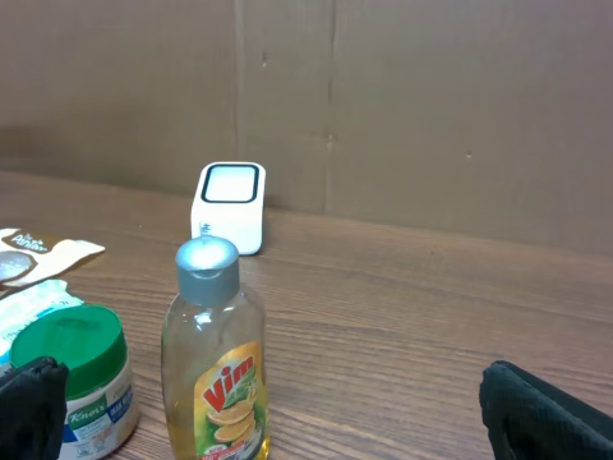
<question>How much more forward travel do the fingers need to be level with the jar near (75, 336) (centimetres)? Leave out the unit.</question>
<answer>13.7</answer>
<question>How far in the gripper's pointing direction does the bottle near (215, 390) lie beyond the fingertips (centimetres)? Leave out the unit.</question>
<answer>8.7</answer>
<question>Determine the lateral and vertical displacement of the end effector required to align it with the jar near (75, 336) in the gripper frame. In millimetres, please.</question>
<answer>133 left, then 100 down</answer>
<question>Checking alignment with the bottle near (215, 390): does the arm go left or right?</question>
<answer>left</answer>
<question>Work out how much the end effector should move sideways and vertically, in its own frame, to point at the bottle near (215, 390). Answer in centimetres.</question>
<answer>3.6 left, then 9.3 down</answer>
